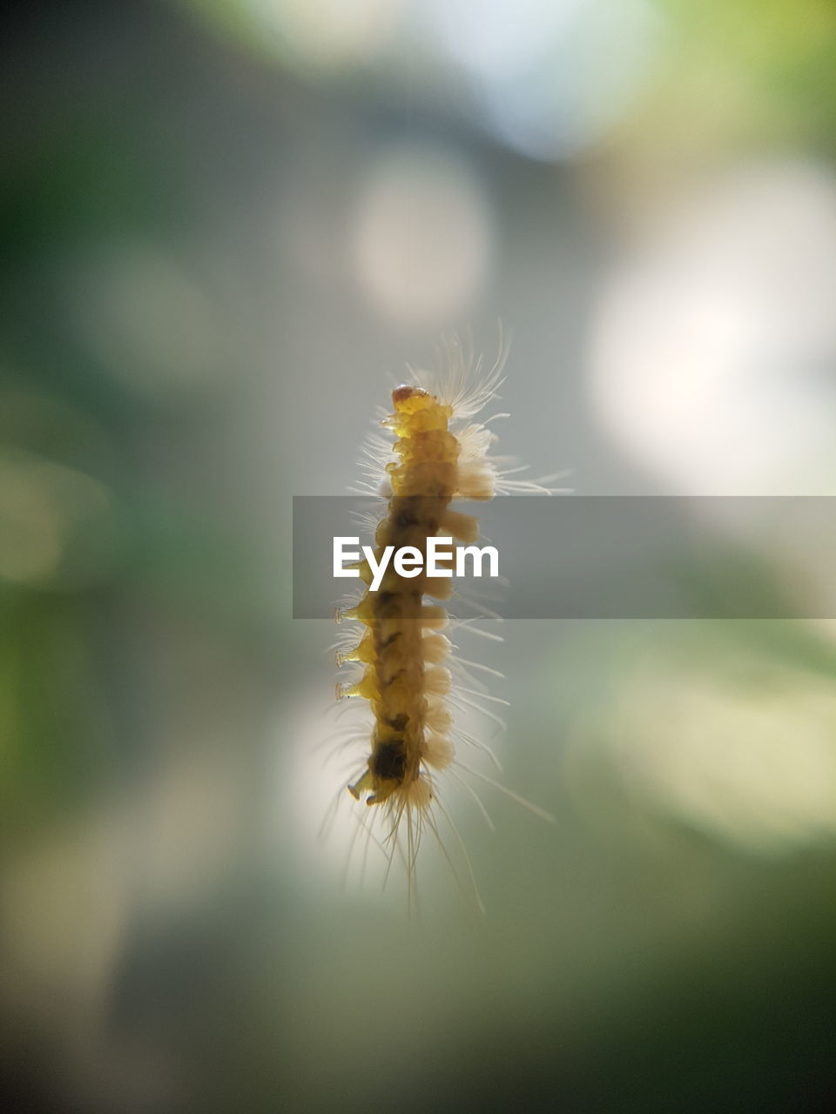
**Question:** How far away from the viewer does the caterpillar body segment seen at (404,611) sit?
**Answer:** 2.5 cm

